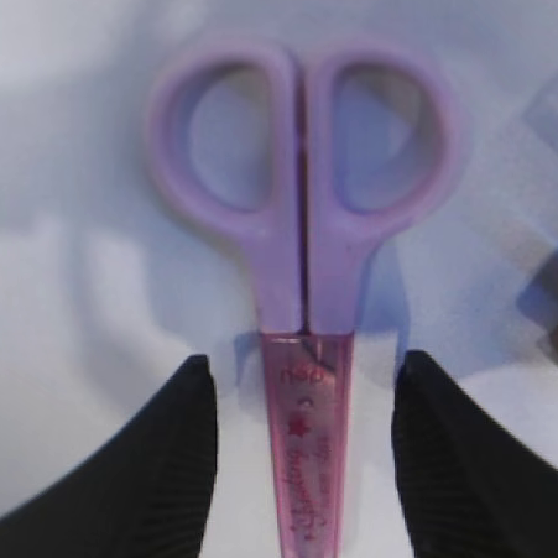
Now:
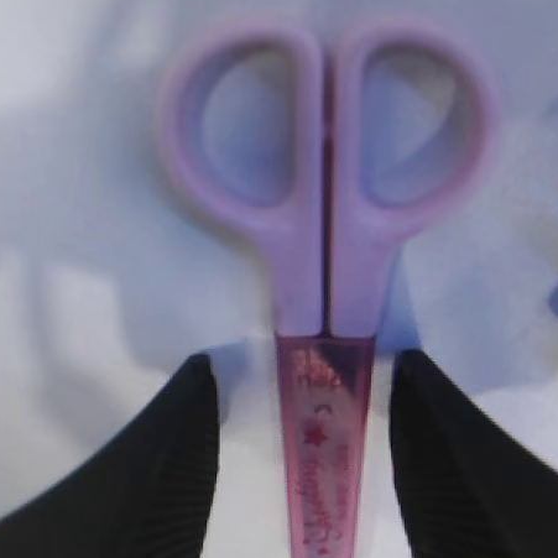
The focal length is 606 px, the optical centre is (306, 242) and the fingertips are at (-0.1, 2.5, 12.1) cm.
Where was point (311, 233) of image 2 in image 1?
[288, 237]
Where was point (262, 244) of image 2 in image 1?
[245, 247]
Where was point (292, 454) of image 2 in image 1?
[277, 444]
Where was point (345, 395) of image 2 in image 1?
[325, 388]
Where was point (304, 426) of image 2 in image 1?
[288, 418]
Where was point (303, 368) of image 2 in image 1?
[285, 363]
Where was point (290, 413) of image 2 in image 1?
[274, 407]
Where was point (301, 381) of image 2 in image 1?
[284, 376]
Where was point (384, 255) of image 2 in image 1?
[356, 258]
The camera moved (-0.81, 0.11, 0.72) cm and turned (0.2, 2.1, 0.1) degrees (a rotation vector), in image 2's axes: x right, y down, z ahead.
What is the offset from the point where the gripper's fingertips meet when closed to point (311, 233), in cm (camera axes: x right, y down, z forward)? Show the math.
In image 1: (288, 237)
Lens distortion: small
Corrected for the turn = (288, 237) rotated by (-0.2, -2.1, -0.1) degrees = (266, 239)
Shift in x = 266 - 311 = -45 px
Pixels from centre = 266 - 306 = -40 px
Depth = (focal length × move right - pixels from centre × move ahead) / shift = (606 × (-0.81) - (-40) × 0.72) / (-45) = (-490.86 - (-28.8)) / (-45) = -462.06 / (-45) = 10.3 cm
Right of the camera = (x - centre x) × depth / focal length = (311 - 306) × 10.3 / 606 = 0.1 cm
Down from the camera = (y - centre y) × depth / focal length = (233 - 242) × 10.3 / 606 = -0.2 cm
Offset = (right, down, depth) - fingertips = (0.1, -0.2, 10.3) - (-0.1, 2.5, 12.1) = (0.2, -2.7, -1.8) cm
Between the fingers? no
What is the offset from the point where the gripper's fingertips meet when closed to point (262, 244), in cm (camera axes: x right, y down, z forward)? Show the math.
In image 1: (245, 247)
Lens distortion: small
Corrected for the turn = (245, 247) rotated by (-0.2, -2.1, -0.1) degrees = (222, 249)
Shift in x = 222 - 262 = -40 px
Pixels from centre = 222 - 306 = -84 px
Depth = (focal length × move right - pixels from centre × move ahead) / shift = (606 × (-0.81) - (-84) × 0.72) / (-40) = (-490.86 - (-60.48)) / (-40) = -430.38 / (-40) = 10.8 cm
Right of the camera = (x - centre x) × depth / focal length = (262 - 306) × 10.8 / 606 = -0.8 cm
Down from the camera = (y - centre y) × depth / focal length = (244 - 242) × 10.8 / 606 = 0.0 cm
Offset = (right, down, depth) - fingertips = (-0.8, 0.0, 10.8) - (-0.1, 2.5, 12.1) = (-0.7, -2.5, -1.3) cm
Between the fingers? no
